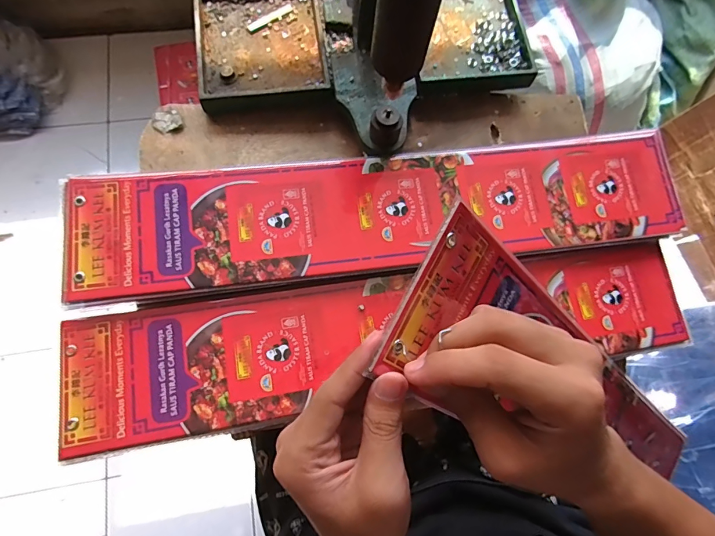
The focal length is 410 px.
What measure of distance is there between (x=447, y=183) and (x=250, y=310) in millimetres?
223

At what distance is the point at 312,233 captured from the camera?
0.376 meters

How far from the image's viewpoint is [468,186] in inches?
15.84

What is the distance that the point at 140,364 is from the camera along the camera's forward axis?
1.139ft

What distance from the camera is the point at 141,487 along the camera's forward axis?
0.964 metres

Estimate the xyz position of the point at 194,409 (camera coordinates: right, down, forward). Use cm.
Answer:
(-13.5, 11.8, 34.2)

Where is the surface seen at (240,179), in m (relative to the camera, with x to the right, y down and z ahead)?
(-0.108, -0.082, 0.380)

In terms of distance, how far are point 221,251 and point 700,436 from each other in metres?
1.268

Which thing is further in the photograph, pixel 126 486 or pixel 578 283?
pixel 126 486

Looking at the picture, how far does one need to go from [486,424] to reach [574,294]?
25.5 cm

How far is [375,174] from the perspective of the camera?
15.56 inches

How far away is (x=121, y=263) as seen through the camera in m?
0.351

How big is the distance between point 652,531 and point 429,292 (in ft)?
0.668

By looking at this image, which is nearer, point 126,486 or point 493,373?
point 493,373

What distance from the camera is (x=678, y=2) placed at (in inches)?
47.87

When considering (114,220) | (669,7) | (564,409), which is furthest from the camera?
(669,7)

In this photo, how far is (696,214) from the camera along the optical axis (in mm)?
1192

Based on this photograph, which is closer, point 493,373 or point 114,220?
point 493,373

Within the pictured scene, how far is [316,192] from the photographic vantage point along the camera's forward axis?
1.260ft

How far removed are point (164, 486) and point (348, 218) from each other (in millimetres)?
924

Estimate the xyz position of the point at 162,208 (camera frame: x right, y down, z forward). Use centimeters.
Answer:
(-17.4, -5.3, 36.8)

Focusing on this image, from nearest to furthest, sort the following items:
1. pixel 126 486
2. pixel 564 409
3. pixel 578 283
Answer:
pixel 564 409, pixel 578 283, pixel 126 486

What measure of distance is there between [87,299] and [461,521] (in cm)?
38.0
